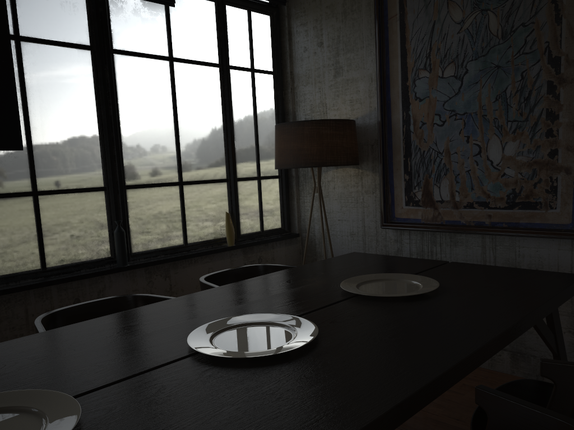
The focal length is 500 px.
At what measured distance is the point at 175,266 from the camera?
4156mm

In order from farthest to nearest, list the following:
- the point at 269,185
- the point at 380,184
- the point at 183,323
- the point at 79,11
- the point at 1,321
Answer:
the point at 269,185 → the point at 380,184 → the point at 79,11 → the point at 1,321 → the point at 183,323

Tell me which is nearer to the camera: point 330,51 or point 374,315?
point 374,315

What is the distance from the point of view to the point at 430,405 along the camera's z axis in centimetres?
343

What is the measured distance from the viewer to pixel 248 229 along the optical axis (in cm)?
485

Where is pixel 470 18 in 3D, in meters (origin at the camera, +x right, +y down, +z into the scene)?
(1.35, -1.57, 3.67)

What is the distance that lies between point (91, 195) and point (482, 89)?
3.01m

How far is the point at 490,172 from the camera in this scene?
3.70m

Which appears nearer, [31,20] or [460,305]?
[460,305]

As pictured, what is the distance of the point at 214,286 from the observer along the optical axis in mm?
3026

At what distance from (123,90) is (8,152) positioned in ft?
3.22

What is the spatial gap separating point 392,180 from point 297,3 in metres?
2.04

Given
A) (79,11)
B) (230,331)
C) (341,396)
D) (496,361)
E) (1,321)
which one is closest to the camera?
(341,396)

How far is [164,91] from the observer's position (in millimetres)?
4117

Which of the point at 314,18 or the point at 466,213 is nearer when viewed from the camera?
the point at 466,213

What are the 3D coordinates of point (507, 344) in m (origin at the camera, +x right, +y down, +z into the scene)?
(0.87, 0.45, 1.97)

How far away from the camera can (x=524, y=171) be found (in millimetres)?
3537

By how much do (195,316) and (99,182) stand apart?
1.88 m

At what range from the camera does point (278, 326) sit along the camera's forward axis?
2.14 m

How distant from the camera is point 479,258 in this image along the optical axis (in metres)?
3.91

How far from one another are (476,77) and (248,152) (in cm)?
214

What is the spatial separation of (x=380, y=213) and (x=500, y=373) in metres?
1.60

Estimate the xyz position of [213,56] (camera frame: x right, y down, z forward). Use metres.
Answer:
(-0.66, -1.56, 4.45)
